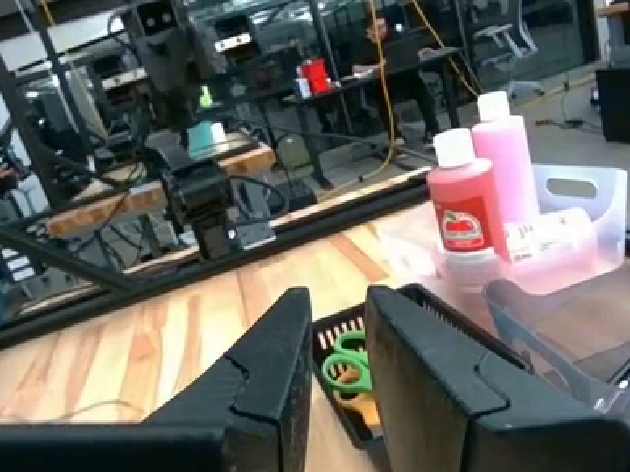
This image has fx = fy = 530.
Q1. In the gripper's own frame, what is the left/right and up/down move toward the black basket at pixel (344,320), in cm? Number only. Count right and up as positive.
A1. [2.7, -16.1]

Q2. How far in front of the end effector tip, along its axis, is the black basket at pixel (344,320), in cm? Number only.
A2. 27.5

